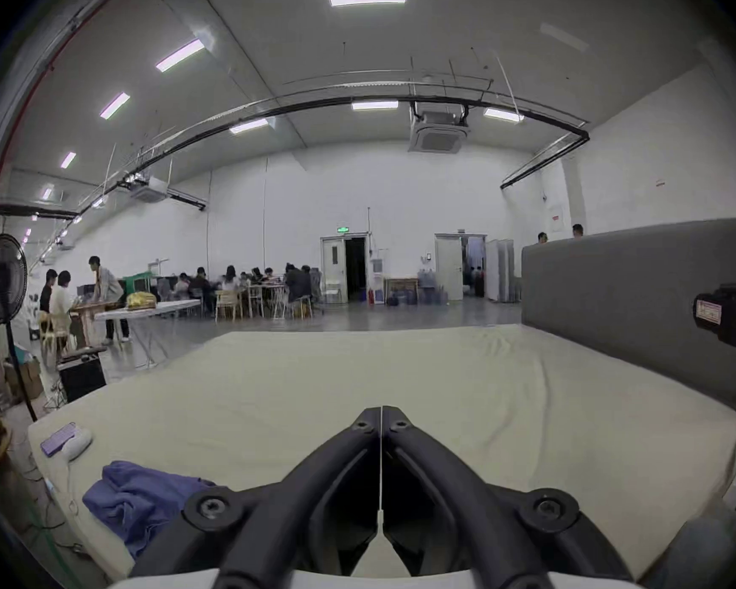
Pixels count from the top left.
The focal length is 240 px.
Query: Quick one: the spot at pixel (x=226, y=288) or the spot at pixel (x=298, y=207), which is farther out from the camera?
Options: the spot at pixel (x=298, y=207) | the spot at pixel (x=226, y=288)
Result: the spot at pixel (x=298, y=207)
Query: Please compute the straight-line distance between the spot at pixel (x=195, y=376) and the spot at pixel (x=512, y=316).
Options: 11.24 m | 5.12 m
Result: 5.12 m
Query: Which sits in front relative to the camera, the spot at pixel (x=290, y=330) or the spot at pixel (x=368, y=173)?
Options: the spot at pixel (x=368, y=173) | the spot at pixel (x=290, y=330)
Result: the spot at pixel (x=290, y=330)
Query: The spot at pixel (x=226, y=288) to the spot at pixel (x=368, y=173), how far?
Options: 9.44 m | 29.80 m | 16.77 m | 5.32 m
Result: 5.32 m
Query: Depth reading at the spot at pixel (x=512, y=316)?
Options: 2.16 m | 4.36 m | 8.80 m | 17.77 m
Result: 4.36 m
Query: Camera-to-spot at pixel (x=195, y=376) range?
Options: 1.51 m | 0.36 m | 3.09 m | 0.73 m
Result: 0.73 m
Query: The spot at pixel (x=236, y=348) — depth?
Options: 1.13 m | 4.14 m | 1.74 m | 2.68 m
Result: 1.13 m
